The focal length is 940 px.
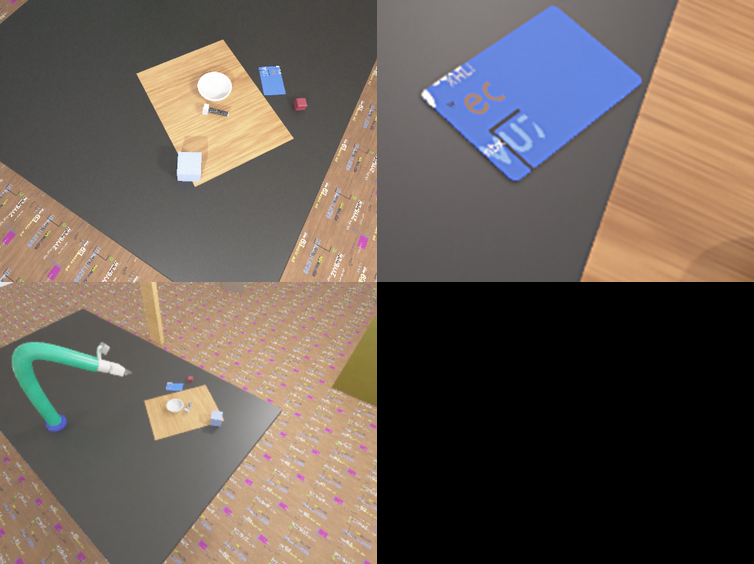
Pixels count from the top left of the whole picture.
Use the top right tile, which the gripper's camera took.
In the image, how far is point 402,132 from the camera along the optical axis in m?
0.363

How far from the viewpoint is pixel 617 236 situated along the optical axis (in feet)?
1.200

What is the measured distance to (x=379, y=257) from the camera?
32.9 centimetres

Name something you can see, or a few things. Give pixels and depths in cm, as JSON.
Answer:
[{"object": "card", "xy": [531, 91], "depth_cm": 39.4}]

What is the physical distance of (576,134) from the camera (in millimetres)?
388
